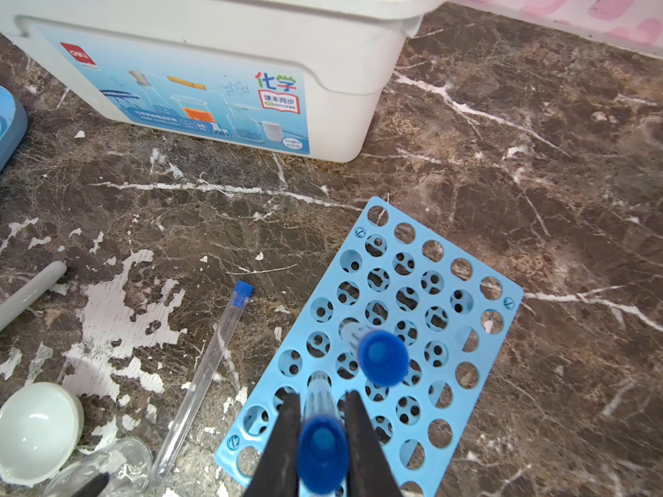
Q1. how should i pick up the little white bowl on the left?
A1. gently by the rim, keeping it level

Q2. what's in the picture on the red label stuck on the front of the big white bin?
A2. the label on the bin is mostly light blue, not red, and it shows drawings of lab glassware.

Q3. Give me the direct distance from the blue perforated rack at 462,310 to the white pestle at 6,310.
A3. ~0.370m.

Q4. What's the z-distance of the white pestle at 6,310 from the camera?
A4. ~0.225m.

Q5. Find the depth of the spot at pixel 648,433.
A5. ~0.242m.

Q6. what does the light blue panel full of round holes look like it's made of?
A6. probably molded plastic

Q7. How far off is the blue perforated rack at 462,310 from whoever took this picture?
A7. ~0.199m.

